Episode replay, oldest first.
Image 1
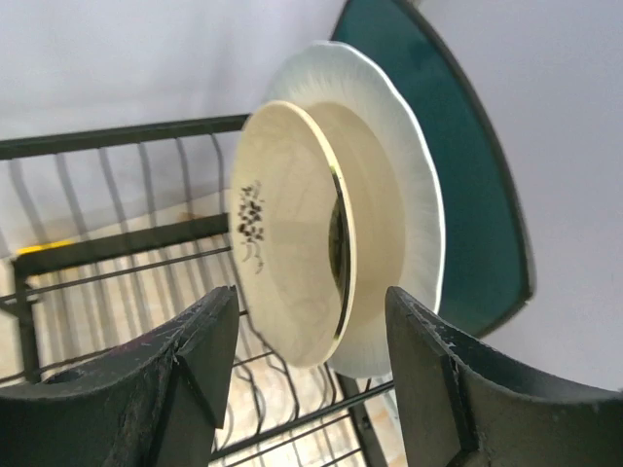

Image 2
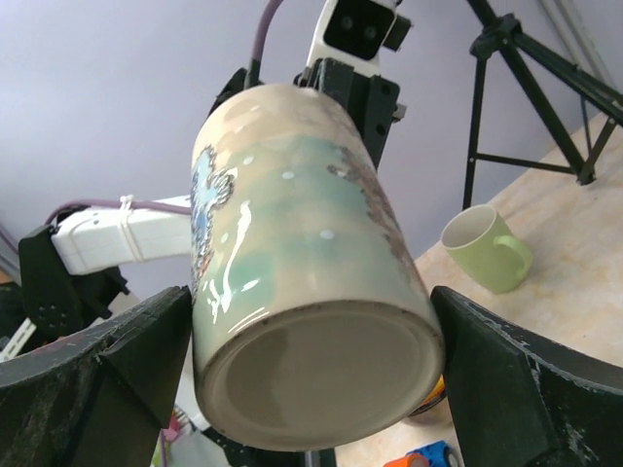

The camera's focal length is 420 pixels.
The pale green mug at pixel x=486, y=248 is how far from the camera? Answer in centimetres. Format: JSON {"result_cm": 51.1}
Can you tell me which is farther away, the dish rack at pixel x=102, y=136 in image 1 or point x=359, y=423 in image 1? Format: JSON {"result": "point x=359, y=423 in image 1"}
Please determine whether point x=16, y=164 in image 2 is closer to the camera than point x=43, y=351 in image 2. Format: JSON {"result": false}
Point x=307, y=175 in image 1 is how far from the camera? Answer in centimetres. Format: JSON {"result_cm": 23.4}
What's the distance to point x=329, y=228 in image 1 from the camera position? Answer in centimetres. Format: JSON {"result_cm": 22.5}
